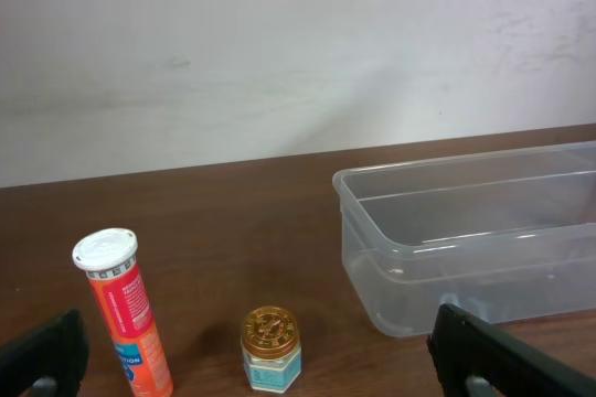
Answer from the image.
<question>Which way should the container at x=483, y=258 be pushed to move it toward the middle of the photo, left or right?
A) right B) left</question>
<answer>B</answer>
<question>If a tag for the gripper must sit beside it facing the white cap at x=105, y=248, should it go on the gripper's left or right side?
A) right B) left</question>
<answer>B</answer>
